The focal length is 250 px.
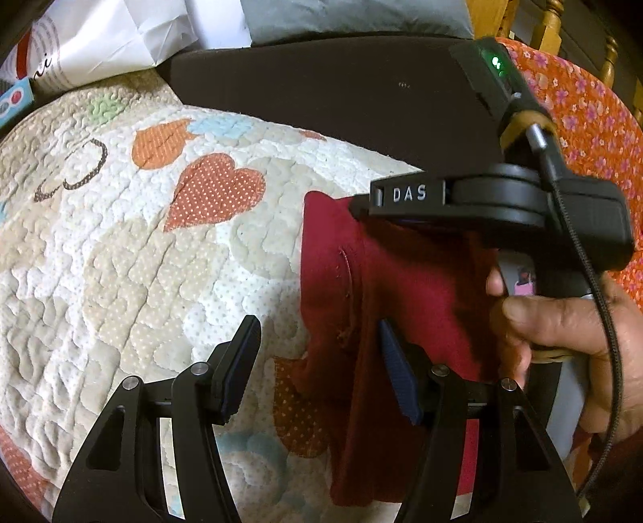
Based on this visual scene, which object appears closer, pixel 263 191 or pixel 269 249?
pixel 269 249

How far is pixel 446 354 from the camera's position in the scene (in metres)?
0.14

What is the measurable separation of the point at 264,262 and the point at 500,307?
0.15 m

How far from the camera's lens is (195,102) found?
313mm

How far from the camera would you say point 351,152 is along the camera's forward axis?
281 mm

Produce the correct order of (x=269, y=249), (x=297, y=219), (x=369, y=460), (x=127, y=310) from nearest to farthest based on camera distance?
(x=369, y=460) < (x=127, y=310) < (x=269, y=249) < (x=297, y=219)

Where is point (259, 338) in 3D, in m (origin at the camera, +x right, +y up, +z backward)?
(-0.029, -0.035, -0.114)

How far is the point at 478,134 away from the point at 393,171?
17.3 centimetres

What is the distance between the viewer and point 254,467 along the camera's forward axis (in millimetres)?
97

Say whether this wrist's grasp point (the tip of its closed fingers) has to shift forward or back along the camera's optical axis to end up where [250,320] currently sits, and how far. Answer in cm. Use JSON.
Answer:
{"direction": "back", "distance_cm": 2.3}

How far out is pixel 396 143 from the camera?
1.059 feet

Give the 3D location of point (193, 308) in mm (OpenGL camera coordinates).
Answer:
(-78, -27, -140)

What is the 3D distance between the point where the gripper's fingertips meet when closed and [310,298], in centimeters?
2.9

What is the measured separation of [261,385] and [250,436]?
3.2 cm

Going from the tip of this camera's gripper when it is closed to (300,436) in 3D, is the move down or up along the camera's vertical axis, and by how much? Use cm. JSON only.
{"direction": "down", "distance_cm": 6.1}

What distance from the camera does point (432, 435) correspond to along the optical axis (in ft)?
0.16

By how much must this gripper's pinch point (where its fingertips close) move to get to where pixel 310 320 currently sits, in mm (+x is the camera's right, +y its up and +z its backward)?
(-5, 1, -19)

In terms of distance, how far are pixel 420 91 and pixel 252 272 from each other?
324mm

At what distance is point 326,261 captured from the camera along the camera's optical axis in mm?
164

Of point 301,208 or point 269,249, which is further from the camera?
point 301,208

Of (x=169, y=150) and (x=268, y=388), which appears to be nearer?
(x=268, y=388)

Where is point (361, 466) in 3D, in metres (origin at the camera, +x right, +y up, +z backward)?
(0.021, -0.101, -0.093)

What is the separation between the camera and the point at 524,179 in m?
0.06

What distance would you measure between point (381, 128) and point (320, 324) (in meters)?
0.30

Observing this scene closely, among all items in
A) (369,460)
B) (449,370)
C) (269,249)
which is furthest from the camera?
(269,249)

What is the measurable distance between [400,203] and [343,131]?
0.28 metres

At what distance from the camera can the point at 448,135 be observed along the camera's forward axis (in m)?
0.30
